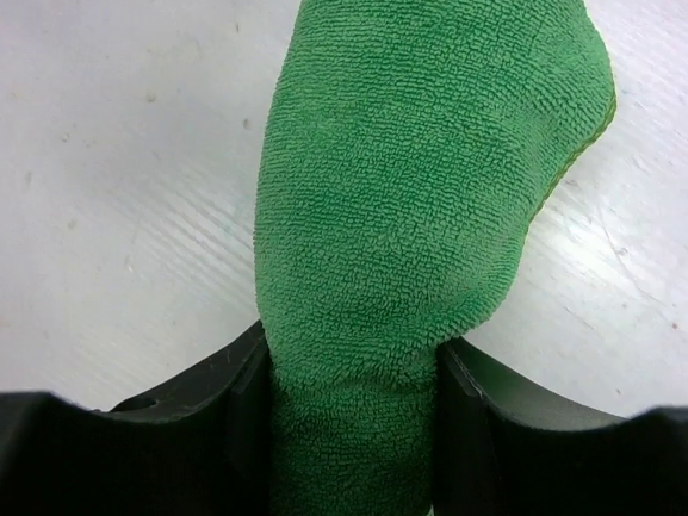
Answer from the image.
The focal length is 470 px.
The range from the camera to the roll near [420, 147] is 10.2 cm.
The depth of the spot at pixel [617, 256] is 15.8 cm.
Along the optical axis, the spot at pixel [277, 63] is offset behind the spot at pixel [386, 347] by 6.1 cm.
